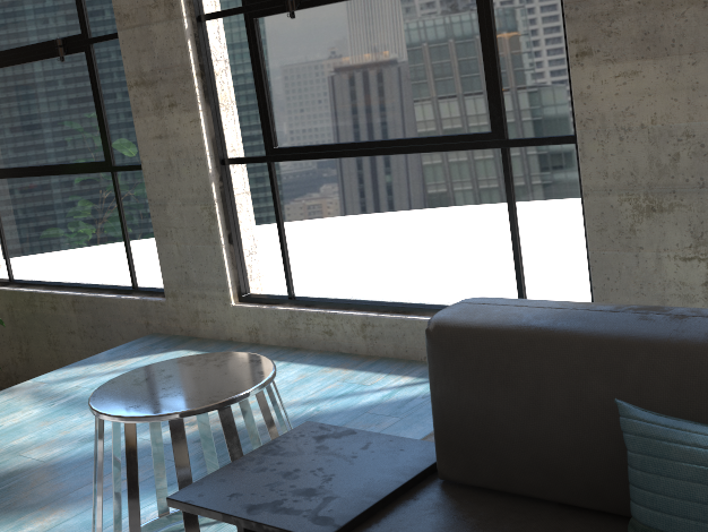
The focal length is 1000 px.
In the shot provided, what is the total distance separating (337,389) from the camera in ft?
12.1

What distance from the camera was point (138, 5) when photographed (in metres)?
4.42

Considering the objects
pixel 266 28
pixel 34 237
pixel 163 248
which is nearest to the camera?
pixel 266 28

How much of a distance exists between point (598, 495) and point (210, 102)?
121 inches

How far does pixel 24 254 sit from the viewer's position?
5649 mm

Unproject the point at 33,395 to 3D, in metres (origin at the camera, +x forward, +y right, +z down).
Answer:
(4.17, -1.33, 0.54)

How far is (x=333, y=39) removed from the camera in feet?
12.7

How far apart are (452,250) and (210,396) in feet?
5.49

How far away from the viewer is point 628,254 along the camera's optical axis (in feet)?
10.6

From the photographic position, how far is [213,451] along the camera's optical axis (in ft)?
8.94

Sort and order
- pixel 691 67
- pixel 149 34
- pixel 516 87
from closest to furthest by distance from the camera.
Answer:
1. pixel 691 67
2. pixel 516 87
3. pixel 149 34

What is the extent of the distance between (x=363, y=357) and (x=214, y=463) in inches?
54.1

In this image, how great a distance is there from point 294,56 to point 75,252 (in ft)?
6.46

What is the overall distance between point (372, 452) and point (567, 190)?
1628 millimetres

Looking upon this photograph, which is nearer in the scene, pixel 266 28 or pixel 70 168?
pixel 266 28

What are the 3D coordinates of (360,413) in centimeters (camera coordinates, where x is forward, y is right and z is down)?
(341, 2, 50)

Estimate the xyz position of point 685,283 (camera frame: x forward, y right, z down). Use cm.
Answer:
(313, 103, 5)

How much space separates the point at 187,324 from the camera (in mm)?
4751

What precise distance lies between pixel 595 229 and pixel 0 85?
11.6 ft

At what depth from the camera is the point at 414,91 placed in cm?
368

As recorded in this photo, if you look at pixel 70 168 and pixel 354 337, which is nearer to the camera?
pixel 354 337

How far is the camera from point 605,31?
3084 millimetres
